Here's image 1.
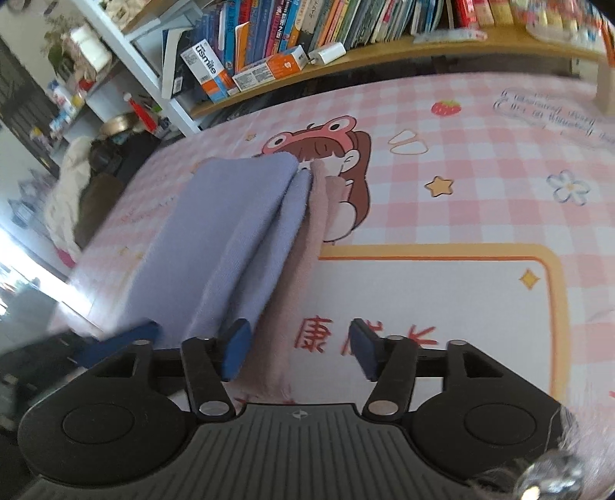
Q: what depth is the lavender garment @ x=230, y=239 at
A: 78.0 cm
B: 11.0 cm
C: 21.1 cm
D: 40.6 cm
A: C
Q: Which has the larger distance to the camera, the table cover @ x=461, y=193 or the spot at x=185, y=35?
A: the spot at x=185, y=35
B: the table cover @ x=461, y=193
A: A
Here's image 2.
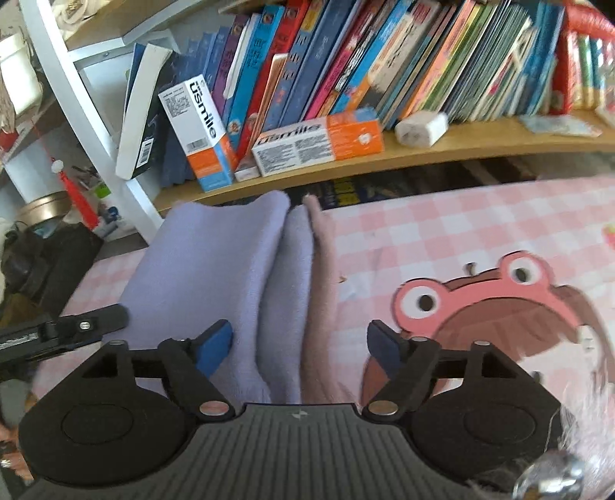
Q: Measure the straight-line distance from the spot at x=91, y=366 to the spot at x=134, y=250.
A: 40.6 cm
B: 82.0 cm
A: A
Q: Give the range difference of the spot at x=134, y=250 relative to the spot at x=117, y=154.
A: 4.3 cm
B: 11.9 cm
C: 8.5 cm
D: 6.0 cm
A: B
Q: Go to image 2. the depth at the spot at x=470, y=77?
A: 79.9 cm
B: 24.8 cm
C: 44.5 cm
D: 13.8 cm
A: B
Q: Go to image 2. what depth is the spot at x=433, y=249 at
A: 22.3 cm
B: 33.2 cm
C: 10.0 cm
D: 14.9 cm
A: A
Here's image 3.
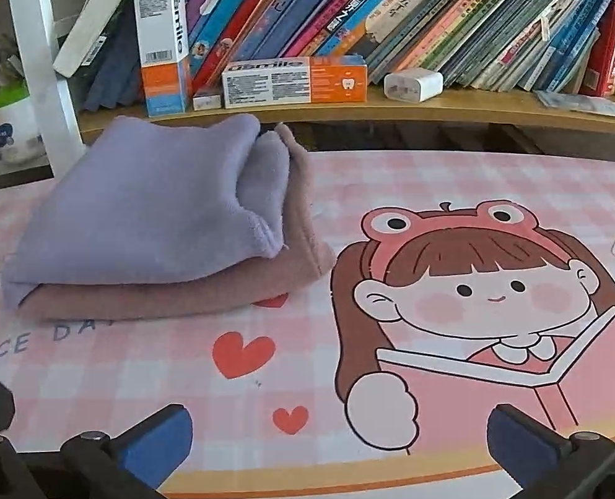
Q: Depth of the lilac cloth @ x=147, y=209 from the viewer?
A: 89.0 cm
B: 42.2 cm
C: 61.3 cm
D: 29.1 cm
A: D
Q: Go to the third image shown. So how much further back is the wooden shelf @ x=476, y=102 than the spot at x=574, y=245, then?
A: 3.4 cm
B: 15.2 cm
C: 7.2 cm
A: B
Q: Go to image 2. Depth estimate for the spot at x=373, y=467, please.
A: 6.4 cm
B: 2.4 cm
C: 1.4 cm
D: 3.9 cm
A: D
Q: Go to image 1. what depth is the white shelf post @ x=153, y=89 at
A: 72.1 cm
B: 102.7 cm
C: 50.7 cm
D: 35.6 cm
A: C
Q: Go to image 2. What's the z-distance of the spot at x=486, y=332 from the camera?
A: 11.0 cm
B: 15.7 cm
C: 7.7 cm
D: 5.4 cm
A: B
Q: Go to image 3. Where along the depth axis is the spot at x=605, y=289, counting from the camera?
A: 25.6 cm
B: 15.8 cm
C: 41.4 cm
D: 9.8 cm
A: A
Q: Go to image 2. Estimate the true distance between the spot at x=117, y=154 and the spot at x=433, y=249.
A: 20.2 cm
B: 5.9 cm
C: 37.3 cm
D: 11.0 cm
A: C
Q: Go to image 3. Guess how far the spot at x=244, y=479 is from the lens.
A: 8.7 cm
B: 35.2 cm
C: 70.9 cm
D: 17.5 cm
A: D
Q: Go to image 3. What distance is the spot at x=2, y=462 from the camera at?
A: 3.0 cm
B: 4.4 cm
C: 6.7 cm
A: C
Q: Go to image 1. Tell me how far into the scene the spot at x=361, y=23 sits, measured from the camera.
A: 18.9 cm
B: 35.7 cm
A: B
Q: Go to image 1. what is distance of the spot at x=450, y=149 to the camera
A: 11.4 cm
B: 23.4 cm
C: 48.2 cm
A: B
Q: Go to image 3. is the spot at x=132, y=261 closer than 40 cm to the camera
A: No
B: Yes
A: B
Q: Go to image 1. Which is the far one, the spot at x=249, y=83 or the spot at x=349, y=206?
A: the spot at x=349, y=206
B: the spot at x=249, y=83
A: B
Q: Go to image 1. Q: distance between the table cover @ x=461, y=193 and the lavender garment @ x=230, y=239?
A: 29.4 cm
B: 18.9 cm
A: B
